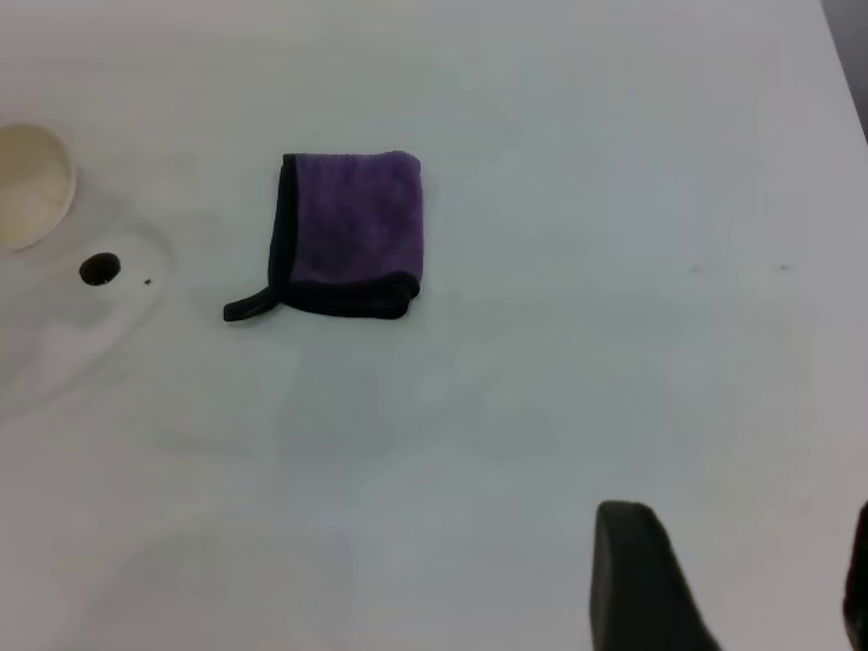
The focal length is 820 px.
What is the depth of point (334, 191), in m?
0.585
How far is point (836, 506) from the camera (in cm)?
48.3
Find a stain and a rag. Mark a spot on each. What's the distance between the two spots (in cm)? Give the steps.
Stain: pixel (99, 269), depth: about 57.3 cm
Rag: pixel (350, 231), depth: about 57.1 cm
Offset in the image plane: about 17.5 cm
Depth offset = 57.3 - 57.1 = 0.2 cm
Straight-line distance = sqrt(offset in the image plane^2 + depth offset^2) = sqrt(17.5^2 + 0.2^2) = 17.5 cm
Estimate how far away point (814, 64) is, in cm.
67.0
